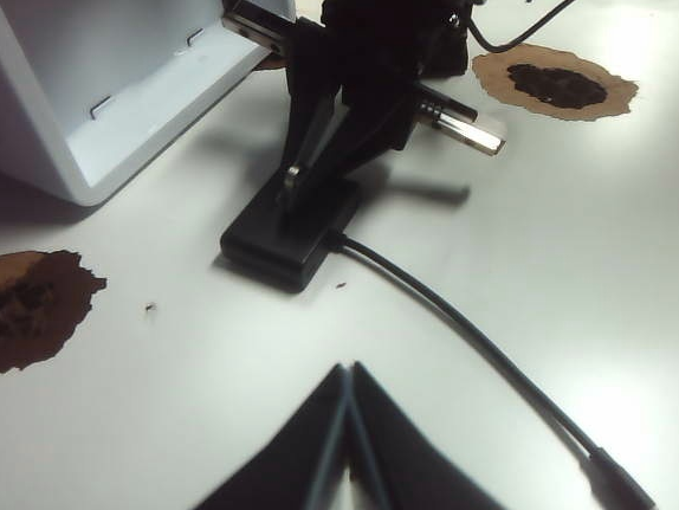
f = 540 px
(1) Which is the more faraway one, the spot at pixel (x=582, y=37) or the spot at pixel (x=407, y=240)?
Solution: The spot at pixel (x=582, y=37).
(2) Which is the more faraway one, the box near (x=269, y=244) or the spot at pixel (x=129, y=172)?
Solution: The spot at pixel (x=129, y=172).
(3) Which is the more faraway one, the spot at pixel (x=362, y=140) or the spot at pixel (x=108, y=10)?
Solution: The spot at pixel (x=108, y=10).
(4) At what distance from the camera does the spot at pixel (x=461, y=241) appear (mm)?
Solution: 306 millimetres.
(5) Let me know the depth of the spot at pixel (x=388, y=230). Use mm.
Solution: 311 millimetres.
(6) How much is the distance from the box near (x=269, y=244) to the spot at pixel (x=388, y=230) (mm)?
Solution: 72 millimetres.
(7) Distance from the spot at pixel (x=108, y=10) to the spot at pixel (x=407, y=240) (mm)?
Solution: 241 millimetres.
